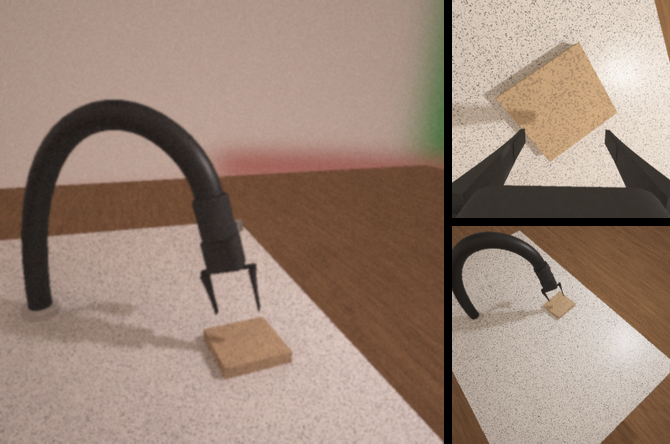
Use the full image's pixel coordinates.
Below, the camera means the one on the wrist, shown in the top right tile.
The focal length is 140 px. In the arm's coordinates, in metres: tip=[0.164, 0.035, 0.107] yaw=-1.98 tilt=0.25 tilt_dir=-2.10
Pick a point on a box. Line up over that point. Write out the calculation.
Box: pixel (559, 102)
Spot straight below the gripper: (553, 114)
Error right in the picture: about 0.008 m
Error up in the picture: about 0.019 m
Picture right, in the arm's axes = (cos(yaw), sin(yaw)) = (cos(-1.98), sin(-1.98)) = (-0.398, -0.917)
Picture up, in the arm's axes = (-sin(yaw), cos(yaw)) = (0.917, -0.398)
Move = error right * picture right + error up * picture up = 0.008 * (-0.398, -0.917) + 0.019 * (0.917, -0.398) = (0.014, -0.015) m
Goal = tip + move = (0.164, 0.035) + (0.014, -0.015) = (0.178, 0.020) m
Distance to move = sqrt(0.014^2 + (-0.015)^2) = 0.021 m
Lined up before moving (within 0.02 m)? 0.021 >= 0.02, so no
